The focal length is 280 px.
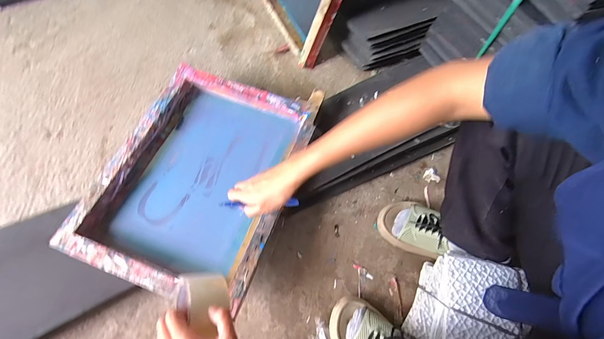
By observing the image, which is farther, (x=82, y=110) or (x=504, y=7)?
(x=82, y=110)

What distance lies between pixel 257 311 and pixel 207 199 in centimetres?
24.3

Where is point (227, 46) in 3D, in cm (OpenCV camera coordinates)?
(-22.3, -37.0, 85.2)

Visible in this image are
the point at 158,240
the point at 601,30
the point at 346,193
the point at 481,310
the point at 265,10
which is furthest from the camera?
the point at 265,10

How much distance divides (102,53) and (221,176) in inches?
21.73

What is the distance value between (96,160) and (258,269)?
0.47m

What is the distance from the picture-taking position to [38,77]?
30.36 inches

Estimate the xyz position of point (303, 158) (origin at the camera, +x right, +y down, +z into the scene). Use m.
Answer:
(0.001, -0.015, 0.367)

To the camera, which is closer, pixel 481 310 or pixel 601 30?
pixel 601 30

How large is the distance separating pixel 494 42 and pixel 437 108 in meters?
0.44

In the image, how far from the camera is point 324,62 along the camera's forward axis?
808 millimetres

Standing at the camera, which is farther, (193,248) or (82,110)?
(82,110)

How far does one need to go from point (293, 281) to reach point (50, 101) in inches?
30.56

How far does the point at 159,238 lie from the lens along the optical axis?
1.794ft

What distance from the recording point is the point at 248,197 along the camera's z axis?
1.335 feet

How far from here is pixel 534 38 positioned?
0.757 ft

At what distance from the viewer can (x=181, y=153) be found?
62.8 cm

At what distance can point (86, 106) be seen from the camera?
738mm

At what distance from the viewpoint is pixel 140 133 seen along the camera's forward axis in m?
0.60

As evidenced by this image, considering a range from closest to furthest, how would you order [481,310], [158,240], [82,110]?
1. [481,310]
2. [158,240]
3. [82,110]

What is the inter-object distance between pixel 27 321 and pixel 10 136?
484mm

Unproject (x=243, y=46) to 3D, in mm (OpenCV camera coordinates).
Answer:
(-175, -372, 855)

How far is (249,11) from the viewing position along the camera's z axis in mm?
922
